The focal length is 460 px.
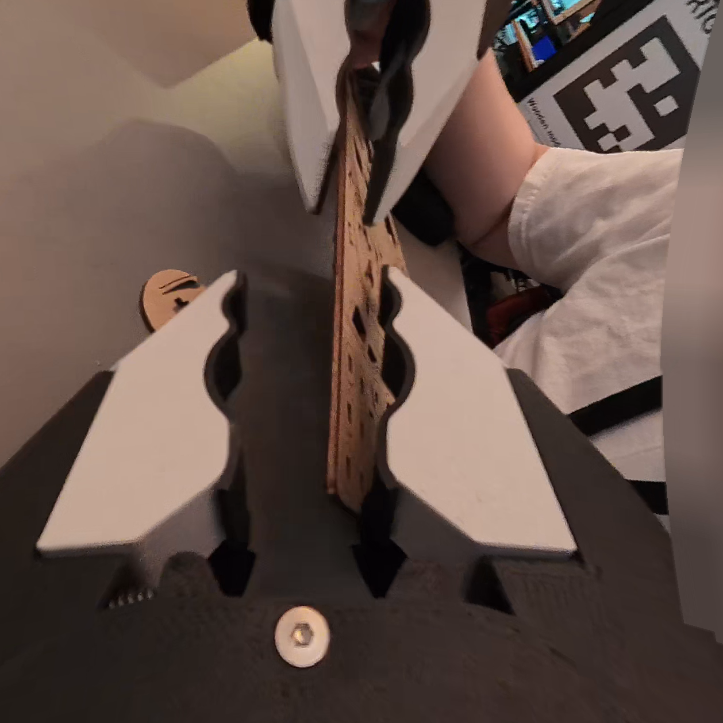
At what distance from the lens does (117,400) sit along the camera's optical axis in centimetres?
8.3

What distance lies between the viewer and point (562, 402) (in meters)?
0.327

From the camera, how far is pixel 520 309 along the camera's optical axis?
1.716 meters

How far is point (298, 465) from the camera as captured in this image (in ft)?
0.632

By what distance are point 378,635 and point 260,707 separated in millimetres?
14

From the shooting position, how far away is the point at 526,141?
36.8cm

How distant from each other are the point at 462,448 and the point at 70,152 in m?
0.161

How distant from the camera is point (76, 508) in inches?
2.62

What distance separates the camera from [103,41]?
0.169 m

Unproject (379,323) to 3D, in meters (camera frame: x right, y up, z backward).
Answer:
(0.005, 0.012, -0.137)

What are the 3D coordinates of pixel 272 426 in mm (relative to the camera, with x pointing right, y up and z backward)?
(-36, -25, -187)

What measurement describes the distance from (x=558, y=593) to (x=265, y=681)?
0.037m

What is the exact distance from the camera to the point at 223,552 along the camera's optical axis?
0.154 m

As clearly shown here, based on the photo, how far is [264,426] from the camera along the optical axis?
18.4 centimetres

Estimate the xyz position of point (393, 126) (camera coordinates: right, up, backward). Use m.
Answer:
(0.010, 0.077, -0.145)
